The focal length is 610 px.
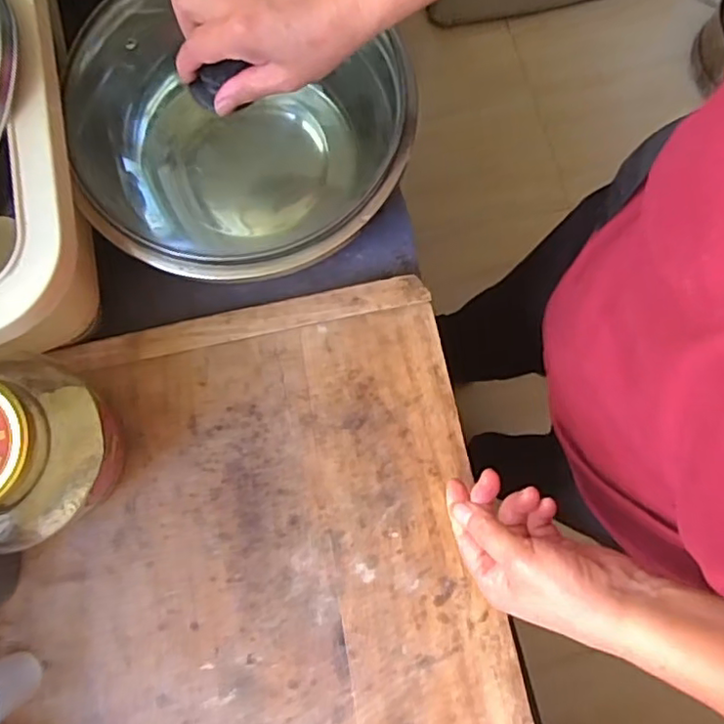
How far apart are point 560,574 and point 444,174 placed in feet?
3.970

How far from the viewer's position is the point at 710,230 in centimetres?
22.9

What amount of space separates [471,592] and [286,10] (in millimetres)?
425

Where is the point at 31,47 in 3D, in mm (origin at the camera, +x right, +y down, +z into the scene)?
(-229, -218, 404)

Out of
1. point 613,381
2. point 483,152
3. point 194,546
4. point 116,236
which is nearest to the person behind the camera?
point 613,381

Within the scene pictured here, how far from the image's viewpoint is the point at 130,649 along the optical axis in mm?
461

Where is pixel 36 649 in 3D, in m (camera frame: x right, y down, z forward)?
(-0.248, 0.218, 0.462)

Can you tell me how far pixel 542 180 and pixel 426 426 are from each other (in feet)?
3.795

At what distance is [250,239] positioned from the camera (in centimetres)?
51.6

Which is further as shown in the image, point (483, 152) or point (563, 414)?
point (483, 152)

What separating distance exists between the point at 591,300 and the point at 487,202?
1098mm

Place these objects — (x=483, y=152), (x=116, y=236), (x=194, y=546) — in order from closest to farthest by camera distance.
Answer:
(x=116, y=236) < (x=194, y=546) < (x=483, y=152)

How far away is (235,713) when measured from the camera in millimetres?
458

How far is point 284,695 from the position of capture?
0.461 metres

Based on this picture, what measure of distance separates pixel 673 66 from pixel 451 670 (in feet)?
5.021

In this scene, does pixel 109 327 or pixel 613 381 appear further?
pixel 109 327

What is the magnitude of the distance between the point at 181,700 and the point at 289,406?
23.1 cm

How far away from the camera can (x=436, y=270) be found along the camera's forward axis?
4.501ft

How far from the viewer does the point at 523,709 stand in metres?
0.465

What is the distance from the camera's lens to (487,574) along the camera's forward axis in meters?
0.390

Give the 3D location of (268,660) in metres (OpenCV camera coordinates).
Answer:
(-0.071, 0.224, 0.465)

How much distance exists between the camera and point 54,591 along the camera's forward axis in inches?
18.50
